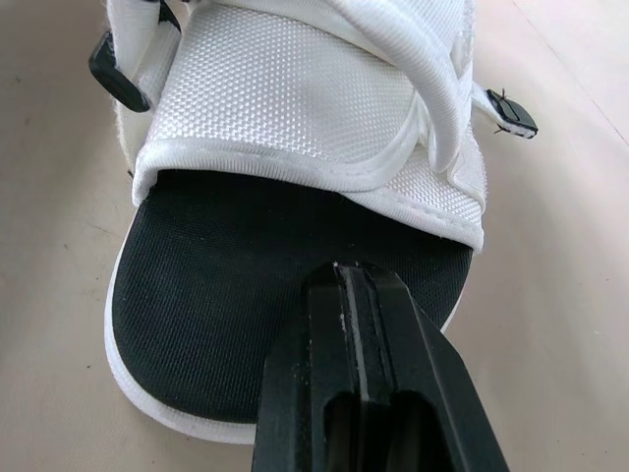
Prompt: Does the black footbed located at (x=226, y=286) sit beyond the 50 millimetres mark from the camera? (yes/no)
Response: yes

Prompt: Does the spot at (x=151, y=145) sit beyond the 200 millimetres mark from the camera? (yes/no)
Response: no

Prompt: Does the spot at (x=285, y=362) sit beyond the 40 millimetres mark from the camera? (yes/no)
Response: yes

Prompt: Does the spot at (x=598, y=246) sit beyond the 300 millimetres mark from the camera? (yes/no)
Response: no

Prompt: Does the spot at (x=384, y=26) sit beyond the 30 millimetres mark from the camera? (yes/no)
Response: yes

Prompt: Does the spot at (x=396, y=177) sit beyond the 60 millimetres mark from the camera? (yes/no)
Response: yes

